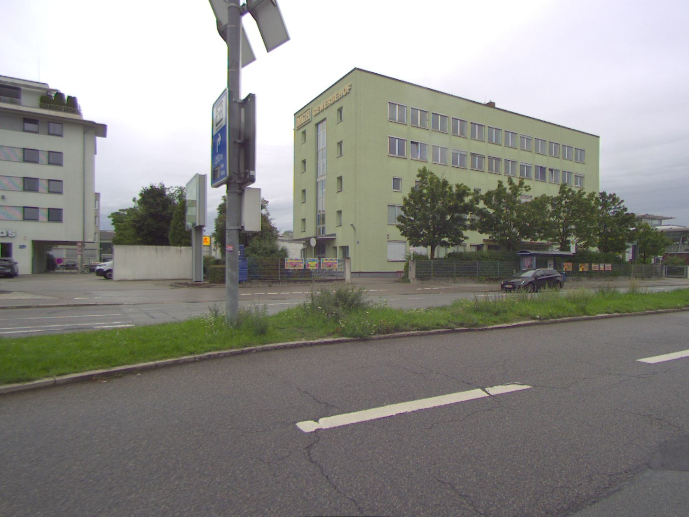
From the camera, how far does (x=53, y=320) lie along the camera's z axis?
34.5 feet

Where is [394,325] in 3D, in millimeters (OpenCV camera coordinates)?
(980, 1254, 8290)

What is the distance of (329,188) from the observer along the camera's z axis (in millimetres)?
43550

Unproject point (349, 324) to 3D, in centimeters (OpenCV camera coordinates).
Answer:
(8, 118, 789)

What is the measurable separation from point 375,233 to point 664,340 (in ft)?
109

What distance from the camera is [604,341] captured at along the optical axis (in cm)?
797

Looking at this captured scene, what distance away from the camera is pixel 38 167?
41.6 meters

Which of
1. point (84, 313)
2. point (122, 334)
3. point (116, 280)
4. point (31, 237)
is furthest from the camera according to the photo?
point (31, 237)

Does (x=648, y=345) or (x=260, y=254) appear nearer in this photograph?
(x=648, y=345)

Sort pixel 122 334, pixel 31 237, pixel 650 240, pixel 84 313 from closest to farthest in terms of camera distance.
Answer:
pixel 122 334 → pixel 84 313 → pixel 31 237 → pixel 650 240

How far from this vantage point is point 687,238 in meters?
66.6

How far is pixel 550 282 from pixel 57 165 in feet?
152

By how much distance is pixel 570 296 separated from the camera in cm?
1337

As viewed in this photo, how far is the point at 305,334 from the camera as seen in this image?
7.45 metres

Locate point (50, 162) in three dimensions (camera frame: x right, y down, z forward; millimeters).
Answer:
(-29063, -9104, 42178)

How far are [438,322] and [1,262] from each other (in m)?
39.8

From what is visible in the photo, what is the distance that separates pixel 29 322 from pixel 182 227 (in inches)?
1009

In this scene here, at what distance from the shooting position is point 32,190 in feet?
136

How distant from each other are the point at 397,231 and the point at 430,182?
10.6 meters

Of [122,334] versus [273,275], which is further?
[273,275]

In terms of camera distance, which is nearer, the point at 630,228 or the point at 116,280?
the point at 116,280

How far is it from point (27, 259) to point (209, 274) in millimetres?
27648

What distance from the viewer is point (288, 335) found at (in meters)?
7.32
